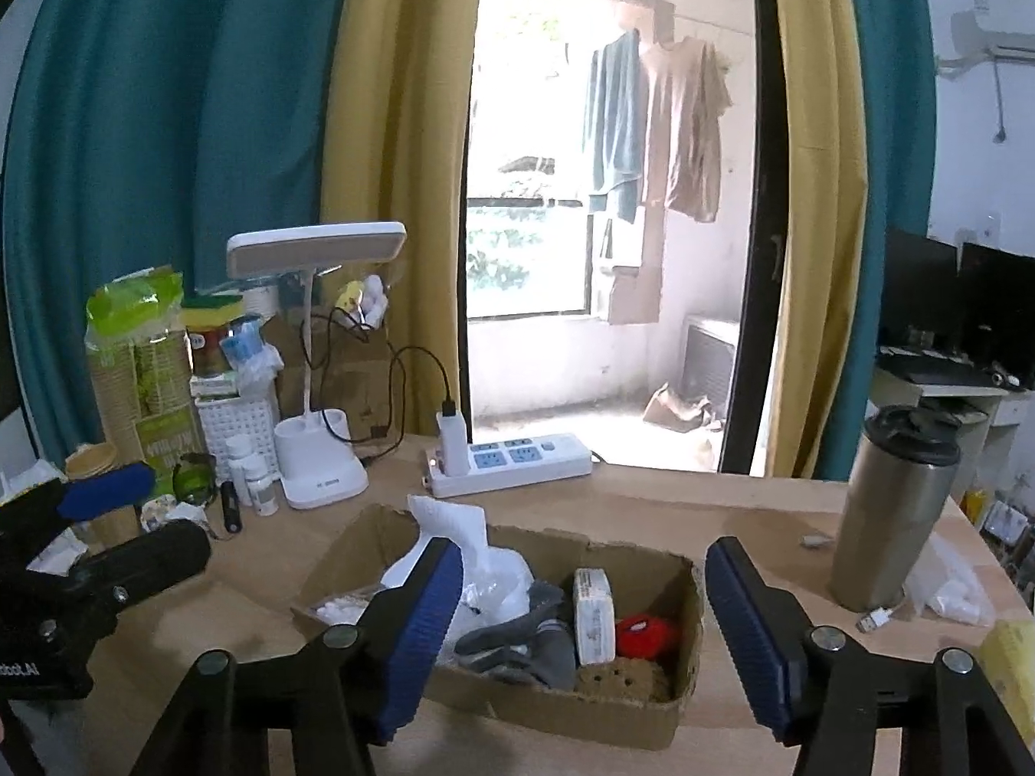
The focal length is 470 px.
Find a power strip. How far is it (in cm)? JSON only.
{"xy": [528, 459], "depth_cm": 53.4}
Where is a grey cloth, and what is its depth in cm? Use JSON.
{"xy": [613, 137], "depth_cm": 142.5}
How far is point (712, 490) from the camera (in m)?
0.527
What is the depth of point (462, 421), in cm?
48.2
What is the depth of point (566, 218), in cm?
230.7
